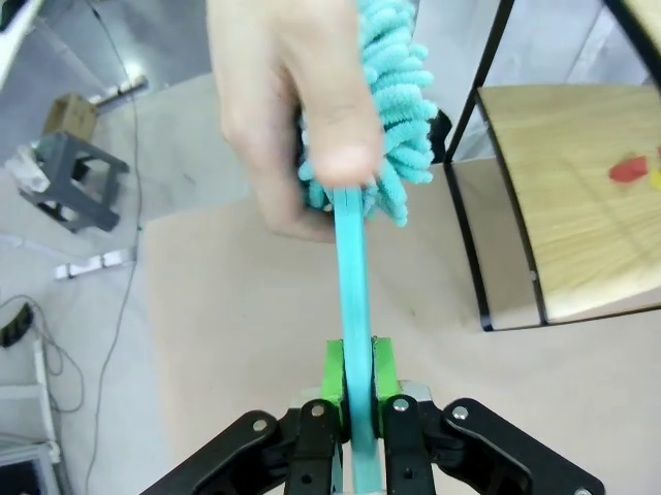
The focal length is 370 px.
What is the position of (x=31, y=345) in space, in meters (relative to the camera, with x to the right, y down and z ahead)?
(-1.505, 0.457, 1.393)

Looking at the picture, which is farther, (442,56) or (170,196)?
(170,196)

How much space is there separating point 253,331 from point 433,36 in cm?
48.5

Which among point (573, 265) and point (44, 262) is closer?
point (573, 265)

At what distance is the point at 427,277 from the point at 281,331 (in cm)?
17.4

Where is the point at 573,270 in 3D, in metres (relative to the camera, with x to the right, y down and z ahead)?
(0.179, 0.012, 0.241)

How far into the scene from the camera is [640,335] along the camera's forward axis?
14.28 inches

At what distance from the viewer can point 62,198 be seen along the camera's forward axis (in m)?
1.200

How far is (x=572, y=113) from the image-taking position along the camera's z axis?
27.1 centimetres

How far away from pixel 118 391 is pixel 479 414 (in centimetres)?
161.4

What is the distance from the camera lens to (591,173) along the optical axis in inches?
10.10

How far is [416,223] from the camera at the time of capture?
427 mm

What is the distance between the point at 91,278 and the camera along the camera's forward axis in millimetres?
1440

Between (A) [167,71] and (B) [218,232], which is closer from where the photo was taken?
(B) [218,232]

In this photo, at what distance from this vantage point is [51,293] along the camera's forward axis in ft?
4.764

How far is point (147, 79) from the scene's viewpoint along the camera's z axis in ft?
5.506

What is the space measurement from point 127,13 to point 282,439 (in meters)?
2.632

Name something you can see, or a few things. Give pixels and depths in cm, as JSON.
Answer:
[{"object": "duster handle", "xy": [351, 279], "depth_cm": 12.2}]
